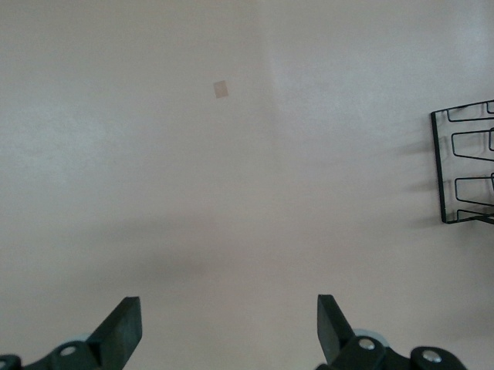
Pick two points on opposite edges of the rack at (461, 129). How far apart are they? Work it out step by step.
True size ≈ 23.1 cm
Opposite edges: (462, 105), (462, 221)
Apparent size = 221 - 105 = 116 px
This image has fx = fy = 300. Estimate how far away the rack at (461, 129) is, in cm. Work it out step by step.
Depth = focal length × true size / apparent size = 300 × 23.1 / 116 = 59.7 cm
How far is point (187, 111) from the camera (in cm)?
58.0
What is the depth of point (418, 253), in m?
0.613
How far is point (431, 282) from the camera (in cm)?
62.1
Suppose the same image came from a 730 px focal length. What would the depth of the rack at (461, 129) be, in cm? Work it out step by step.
Depth = focal length × true size / apparent size = 730 × 23.1 / 116 = 145.4 cm
